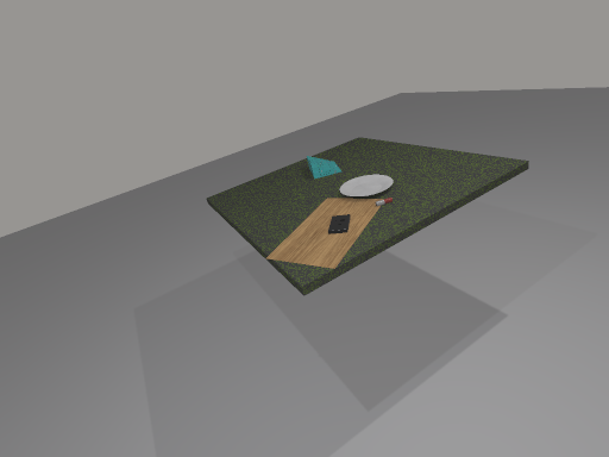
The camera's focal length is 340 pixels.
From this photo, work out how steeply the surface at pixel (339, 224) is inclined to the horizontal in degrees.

1

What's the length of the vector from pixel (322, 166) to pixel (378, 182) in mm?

290

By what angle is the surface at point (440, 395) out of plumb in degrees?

90

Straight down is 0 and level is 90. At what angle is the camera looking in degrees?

63

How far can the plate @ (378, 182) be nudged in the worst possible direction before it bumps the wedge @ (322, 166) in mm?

153

